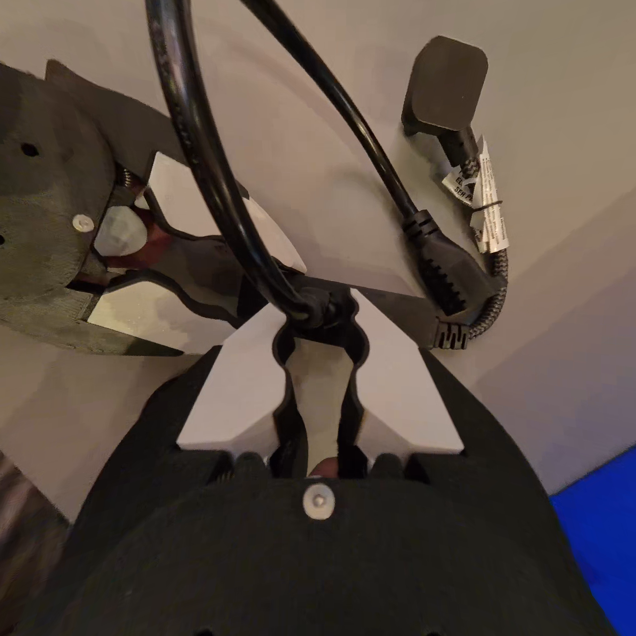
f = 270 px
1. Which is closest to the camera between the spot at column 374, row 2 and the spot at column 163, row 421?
The spot at column 163, row 421.
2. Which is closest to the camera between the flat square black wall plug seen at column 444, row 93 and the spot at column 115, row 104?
The spot at column 115, row 104.
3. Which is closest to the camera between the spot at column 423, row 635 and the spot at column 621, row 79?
The spot at column 423, row 635.
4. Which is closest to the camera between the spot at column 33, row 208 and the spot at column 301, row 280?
The spot at column 33, row 208.
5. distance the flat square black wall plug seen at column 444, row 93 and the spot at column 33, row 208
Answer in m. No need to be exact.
0.17 meters.
